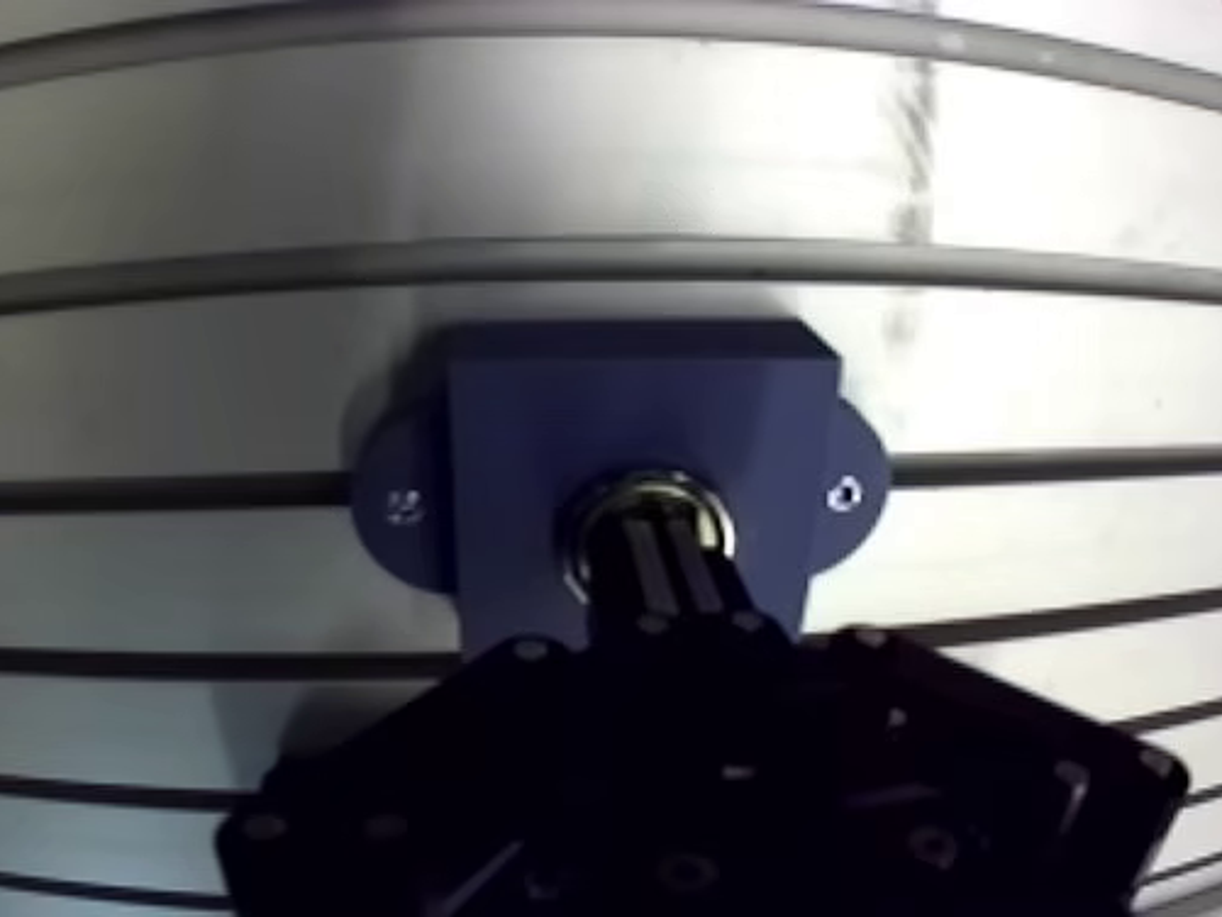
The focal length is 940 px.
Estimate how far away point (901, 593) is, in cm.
22.2
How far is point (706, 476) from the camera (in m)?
0.18
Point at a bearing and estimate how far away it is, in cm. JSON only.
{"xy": [645, 484], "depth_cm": 17.6}
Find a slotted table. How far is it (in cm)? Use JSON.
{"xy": [71, 367], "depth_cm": 19.2}
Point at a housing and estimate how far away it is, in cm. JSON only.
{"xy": [523, 440], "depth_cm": 17.6}
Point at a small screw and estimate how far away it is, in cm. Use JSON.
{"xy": [408, 508], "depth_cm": 19.7}
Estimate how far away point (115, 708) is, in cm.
23.4
